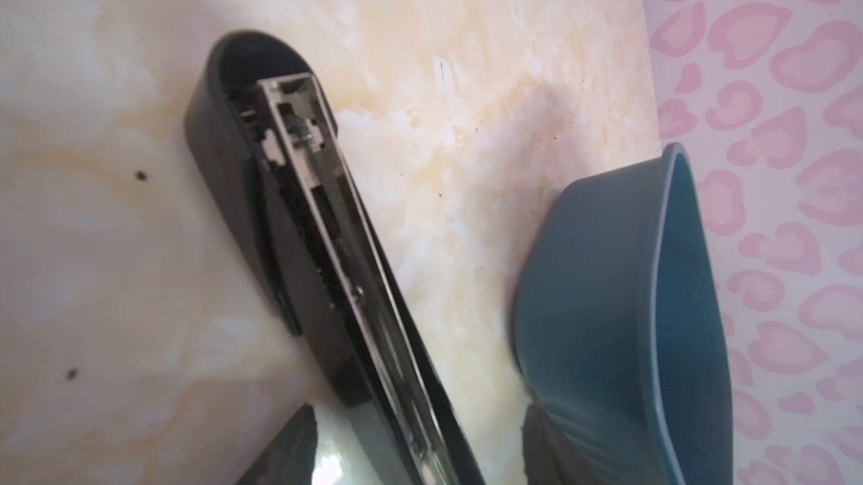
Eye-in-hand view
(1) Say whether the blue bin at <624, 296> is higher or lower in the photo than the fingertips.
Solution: Higher.
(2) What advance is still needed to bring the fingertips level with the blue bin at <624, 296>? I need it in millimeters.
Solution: 43 millimeters.
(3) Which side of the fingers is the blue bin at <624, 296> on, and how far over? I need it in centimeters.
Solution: Right: 8.2 centimeters.
